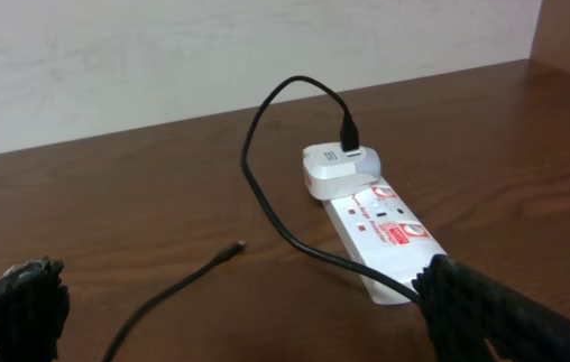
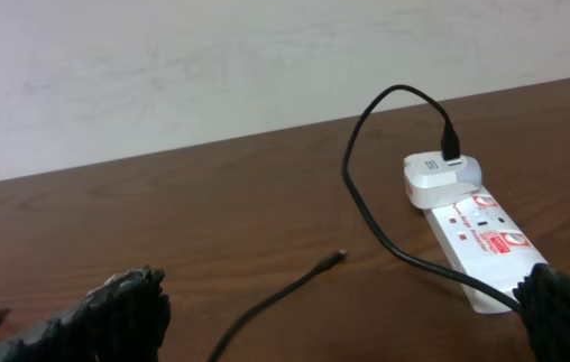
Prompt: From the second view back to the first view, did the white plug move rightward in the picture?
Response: no

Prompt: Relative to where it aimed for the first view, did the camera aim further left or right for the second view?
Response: left

